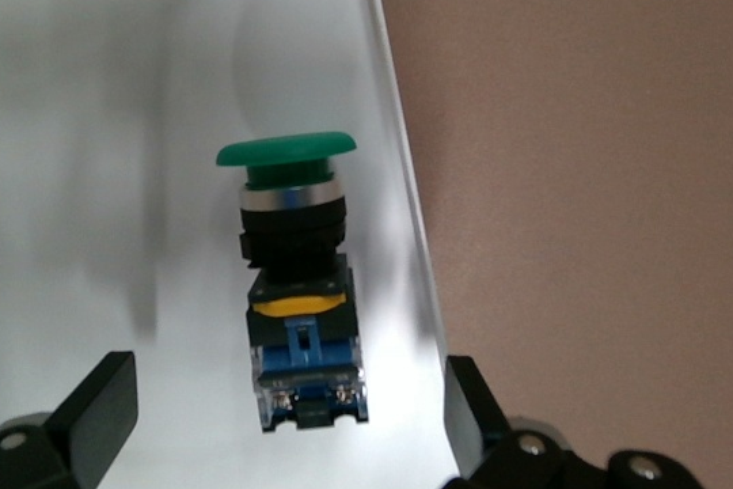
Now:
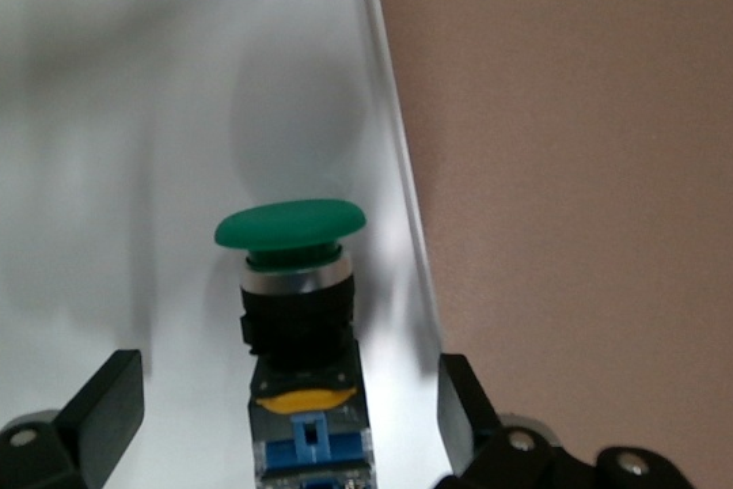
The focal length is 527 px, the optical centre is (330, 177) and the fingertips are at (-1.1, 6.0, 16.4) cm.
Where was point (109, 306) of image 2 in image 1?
[122, 261]
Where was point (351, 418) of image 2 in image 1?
[341, 324]
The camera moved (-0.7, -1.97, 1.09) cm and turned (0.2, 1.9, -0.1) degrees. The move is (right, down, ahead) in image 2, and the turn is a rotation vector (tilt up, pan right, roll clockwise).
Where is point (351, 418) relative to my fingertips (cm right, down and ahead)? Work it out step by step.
Same point in image 1: (341, 324)
Lens distortion: small
With the camera's turn undone = (341, 324) rotated by (-0.2, -1.9, 0.1) degrees = (323, 326)
Shift in y = 326 − 418 = -92 px
Pixels from centre = 326 − 177 = 149 px
Depth = (focal length × move down − pixels from centre × move ahead) ÷ shift = (527 × (-1.97) − 149 × 1.09) ÷ (-92) = (-1038.19 − 162.41) ÷ (-92) = -1200.6 ÷ (-92) = 13.0 cm
Right of the camera = (x − centre x) × depth ÷ focal length = (351 − 330) × 13.0 ÷ 527 = 0.5 cm
Down from the camera = (y − centre y) × depth ÷ focal length = (418 − 177) × 13.0 ÷ 527 = 5.9 cm
From the fingertips = (right, down, depth) − fingertips = (0.5, 5.9, 13.0) − (-1.1, 6.0, 16.4) = (1.6, -0.1, -3.4) cm
Between the fingers? maybe
